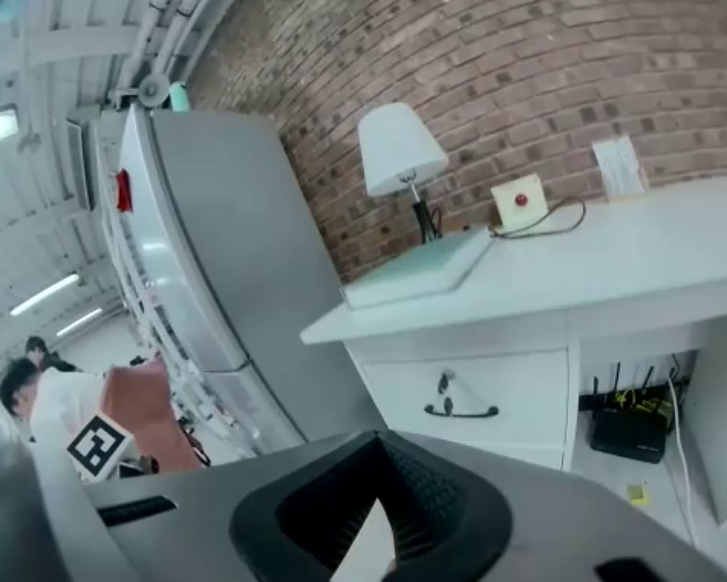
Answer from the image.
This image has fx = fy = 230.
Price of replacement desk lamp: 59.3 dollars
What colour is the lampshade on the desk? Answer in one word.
White

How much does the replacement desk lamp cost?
The replacement desk lamp costs 59.3 dollars.

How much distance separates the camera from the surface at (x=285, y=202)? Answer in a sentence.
I'd estimate 81.2 centimetres.

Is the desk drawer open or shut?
The desk drawer is shut.

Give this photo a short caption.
White desk beside a fridge

